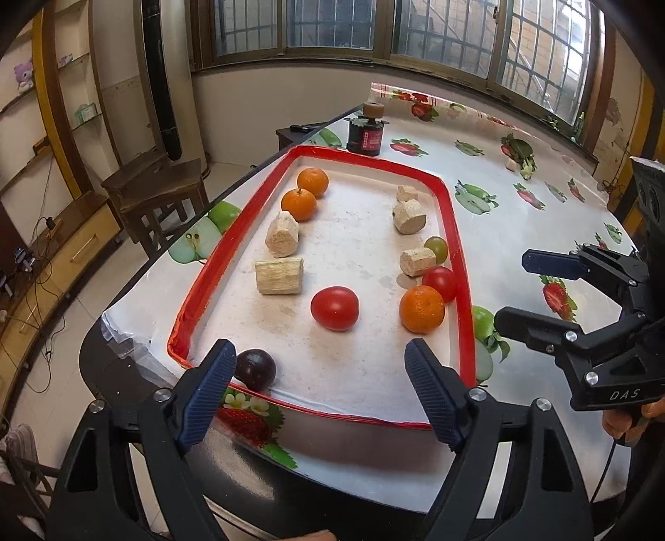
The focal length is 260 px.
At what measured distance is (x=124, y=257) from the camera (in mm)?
1238

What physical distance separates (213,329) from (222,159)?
213.5cm

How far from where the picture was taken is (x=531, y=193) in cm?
37.5

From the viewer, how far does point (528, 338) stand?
0.096 metres

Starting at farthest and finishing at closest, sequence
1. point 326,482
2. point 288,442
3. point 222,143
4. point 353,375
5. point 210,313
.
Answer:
point 222,143, point 210,313, point 353,375, point 288,442, point 326,482

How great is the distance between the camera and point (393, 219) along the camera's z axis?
273mm

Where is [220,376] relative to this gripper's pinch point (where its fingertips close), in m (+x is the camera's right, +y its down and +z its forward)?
(-0.040, 0.007, -0.038)

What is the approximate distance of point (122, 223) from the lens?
1251mm

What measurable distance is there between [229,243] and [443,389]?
0.631 ft

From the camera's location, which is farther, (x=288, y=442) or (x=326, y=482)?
(x=288, y=442)

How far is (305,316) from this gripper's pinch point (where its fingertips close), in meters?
0.065

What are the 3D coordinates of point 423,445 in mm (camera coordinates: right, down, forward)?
(70, 115, 133)

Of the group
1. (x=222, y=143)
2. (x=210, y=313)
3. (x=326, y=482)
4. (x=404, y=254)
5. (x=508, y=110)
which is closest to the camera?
(x=326, y=482)

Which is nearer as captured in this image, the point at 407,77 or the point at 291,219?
the point at 291,219

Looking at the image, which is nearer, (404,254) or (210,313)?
(210,313)

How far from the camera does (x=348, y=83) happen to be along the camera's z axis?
115.6 cm

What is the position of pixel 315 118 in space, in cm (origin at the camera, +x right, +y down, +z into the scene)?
(-2.9, -96.8, 139.9)

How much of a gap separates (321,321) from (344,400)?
0.058 metres

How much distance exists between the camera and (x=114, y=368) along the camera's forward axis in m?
0.150

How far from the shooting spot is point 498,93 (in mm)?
861

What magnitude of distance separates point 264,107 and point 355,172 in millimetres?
1550

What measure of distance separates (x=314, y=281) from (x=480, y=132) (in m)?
0.653

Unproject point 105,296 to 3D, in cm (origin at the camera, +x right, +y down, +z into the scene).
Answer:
(-119.5, 12.7, 105.7)

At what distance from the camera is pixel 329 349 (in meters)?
0.179

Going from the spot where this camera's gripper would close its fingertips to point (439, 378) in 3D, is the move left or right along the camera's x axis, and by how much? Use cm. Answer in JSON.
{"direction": "right", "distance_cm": 4.4}

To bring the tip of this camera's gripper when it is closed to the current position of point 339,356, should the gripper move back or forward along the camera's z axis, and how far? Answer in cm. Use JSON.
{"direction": "forward", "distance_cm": 4.6}

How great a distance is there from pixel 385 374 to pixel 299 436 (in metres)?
0.073
